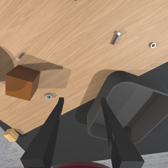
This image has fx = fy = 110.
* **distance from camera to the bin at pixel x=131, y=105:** 34 centimeters
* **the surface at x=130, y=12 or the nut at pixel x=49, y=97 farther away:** the nut at pixel x=49, y=97
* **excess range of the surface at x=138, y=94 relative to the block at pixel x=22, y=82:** 8 centimeters
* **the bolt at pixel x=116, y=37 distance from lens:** 24 centimeters
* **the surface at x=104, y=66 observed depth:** 28 centimeters
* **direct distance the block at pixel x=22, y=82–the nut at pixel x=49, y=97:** 10 centimeters
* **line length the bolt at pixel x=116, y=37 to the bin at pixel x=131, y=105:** 20 centimeters
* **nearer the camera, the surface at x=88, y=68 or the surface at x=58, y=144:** the surface at x=88, y=68
